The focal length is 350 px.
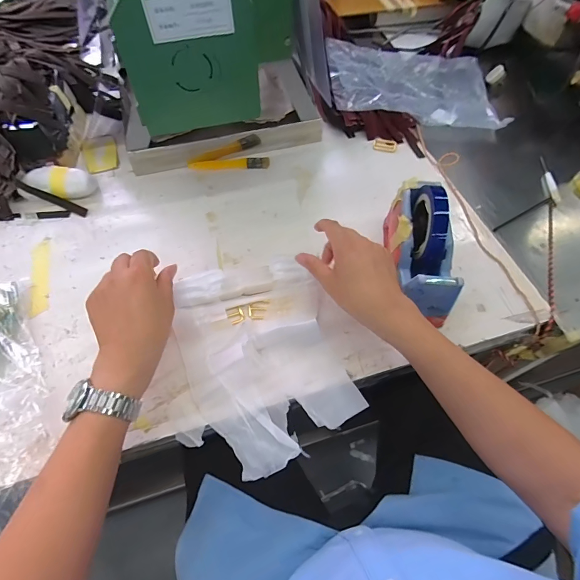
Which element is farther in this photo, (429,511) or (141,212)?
(141,212)

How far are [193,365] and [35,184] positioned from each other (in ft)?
1.41

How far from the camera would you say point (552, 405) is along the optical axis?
0.81 m

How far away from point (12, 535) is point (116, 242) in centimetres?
40.0

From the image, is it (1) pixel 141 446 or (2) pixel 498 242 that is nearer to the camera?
(1) pixel 141 446

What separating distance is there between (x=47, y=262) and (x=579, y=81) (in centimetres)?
105.6

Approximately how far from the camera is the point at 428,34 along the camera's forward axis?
0.93 meters

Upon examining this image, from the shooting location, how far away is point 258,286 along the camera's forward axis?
19.66 inches

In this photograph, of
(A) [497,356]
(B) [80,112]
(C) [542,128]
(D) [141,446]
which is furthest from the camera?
(C) [542,128]

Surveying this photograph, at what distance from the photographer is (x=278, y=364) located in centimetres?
45.0

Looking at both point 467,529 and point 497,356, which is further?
point 497,356

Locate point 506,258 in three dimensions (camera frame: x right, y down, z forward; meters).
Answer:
(0.341, -0.049, 0.552)

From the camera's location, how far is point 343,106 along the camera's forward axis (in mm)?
707

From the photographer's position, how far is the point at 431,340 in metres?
0.39

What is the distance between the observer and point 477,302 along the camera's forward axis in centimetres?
51.5

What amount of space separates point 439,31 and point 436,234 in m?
0.79

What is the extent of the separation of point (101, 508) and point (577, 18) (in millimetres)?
1083

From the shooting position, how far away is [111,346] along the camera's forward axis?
1.195 ft

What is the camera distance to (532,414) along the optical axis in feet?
1.17

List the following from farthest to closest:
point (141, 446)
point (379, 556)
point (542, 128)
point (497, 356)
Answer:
point (542, 128)
point (497, 356)
point (141, 446)
point (379, 556)

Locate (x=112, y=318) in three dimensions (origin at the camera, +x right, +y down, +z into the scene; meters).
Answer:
(-0.189, 0.030, 0.373)

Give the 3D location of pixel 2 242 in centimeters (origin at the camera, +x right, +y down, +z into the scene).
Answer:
(-45.8, -7.5, 55.8)

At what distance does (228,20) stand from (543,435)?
538mm
